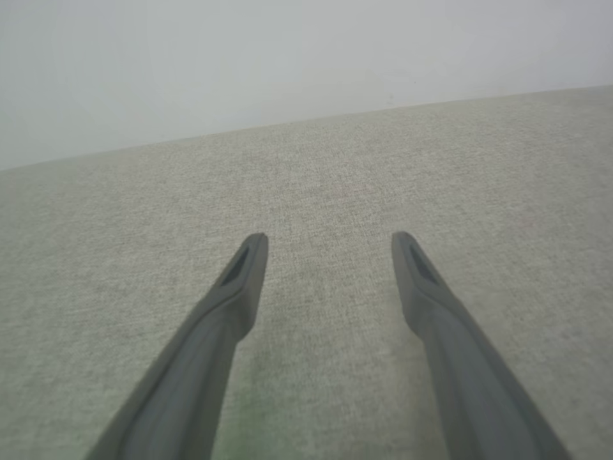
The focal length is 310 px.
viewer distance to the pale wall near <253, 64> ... 17.6 in.
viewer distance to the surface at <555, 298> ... 4.5 in.
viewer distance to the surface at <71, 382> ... 4.8 in.
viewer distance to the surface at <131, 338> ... 5.2 in.
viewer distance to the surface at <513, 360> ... 3.9 in.
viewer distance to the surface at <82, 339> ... 5.3 in.
